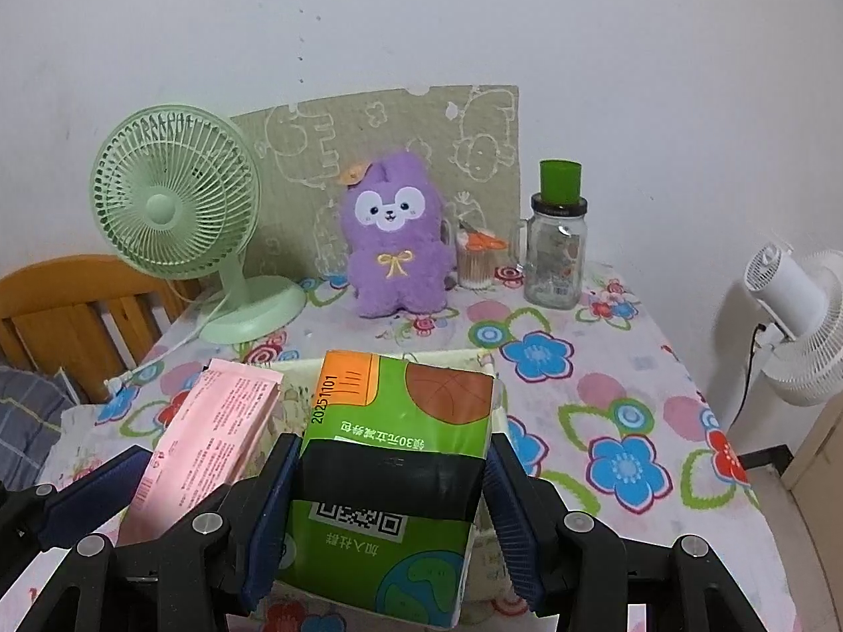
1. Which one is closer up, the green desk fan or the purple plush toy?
the green desk fan
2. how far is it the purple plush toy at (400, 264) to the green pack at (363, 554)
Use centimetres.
44.0 cm
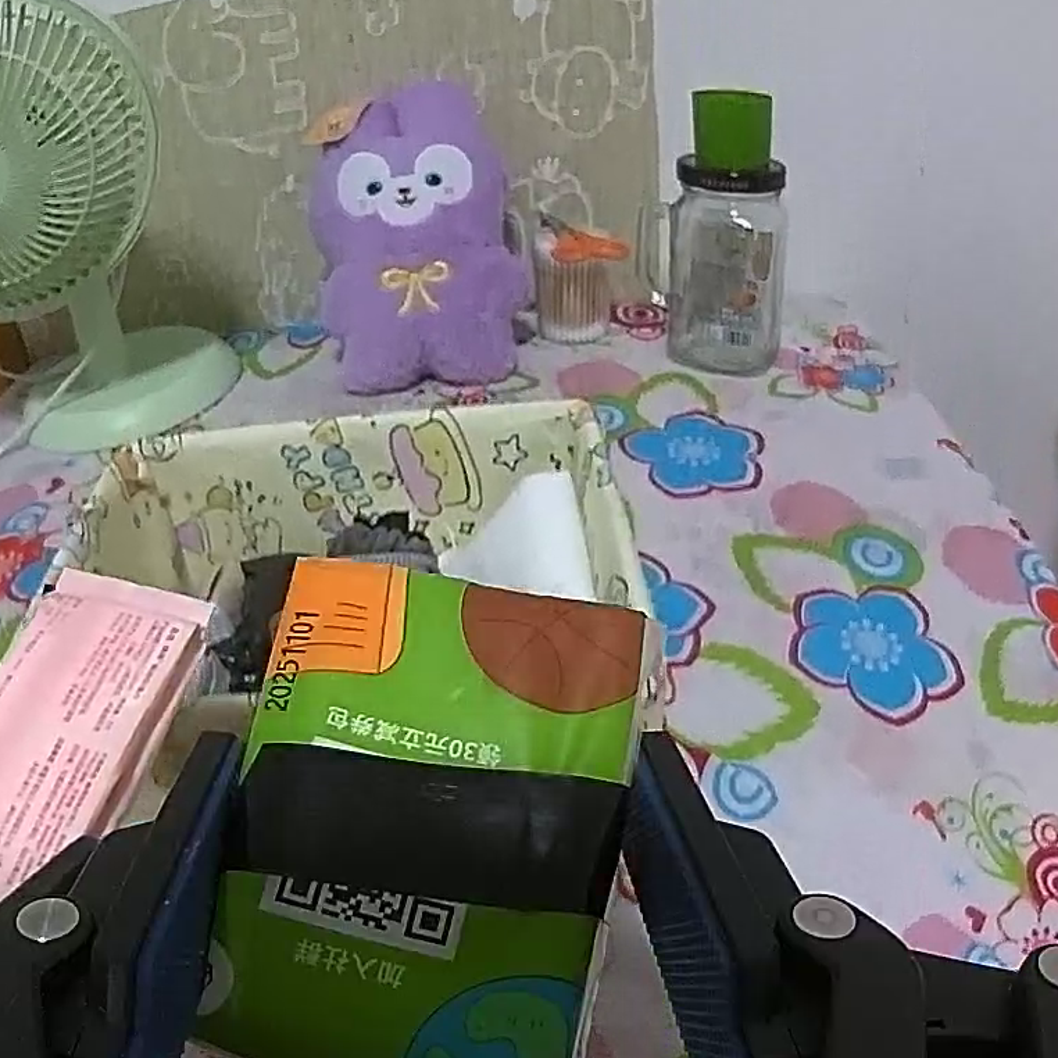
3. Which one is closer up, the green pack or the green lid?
the green pack
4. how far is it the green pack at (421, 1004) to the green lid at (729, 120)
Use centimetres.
51.7 cm
